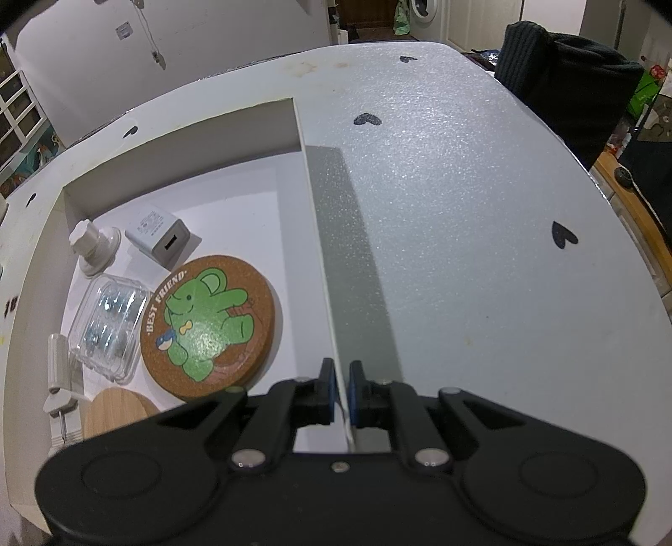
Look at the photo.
From the viewpoint of this photo, the round cork coaster at [208, 332] is 17.7 cm away.
The round wooden disc at [118, 410] is at a depth of 14.7 cm.
As far as I can tell, the white box at [302, 252] is 20.9 cm from the camera.
Straight-line distance, the spot at [489, 333] to the round cork coaster at [208, 332]: 17.1 cm.
The estimated distance from the white table at [462, 210] to the spot at [138, 381] is 26.2 cm.
The distance between the camera and the white USB charger at [158, 237] comes out to 19.7 cm.
